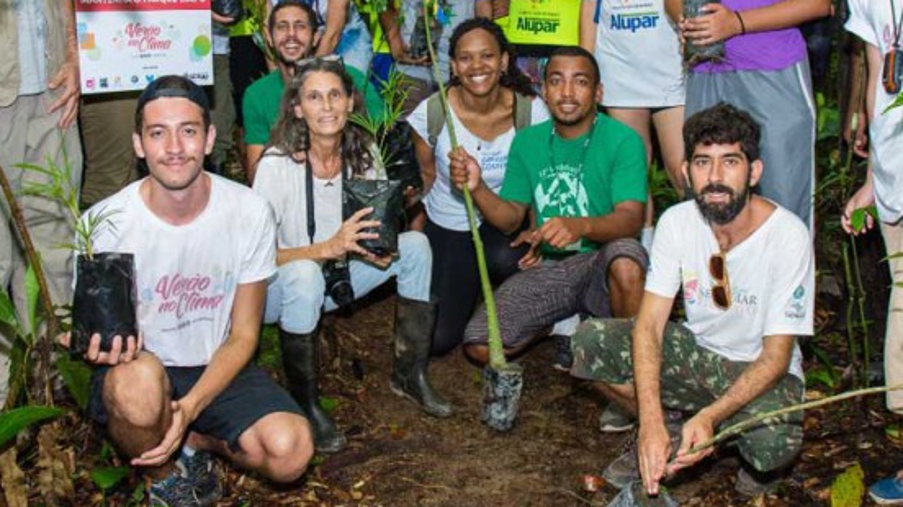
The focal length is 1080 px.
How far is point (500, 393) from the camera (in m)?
4.43
